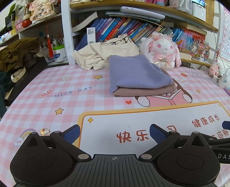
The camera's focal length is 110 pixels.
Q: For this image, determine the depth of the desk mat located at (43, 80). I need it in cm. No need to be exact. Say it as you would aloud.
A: Forty centimetres.
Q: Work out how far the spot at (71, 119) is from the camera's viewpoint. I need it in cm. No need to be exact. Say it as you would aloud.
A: Twenty-four centimetres.
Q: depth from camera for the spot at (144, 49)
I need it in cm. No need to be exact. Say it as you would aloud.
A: Forty-four centimetres.
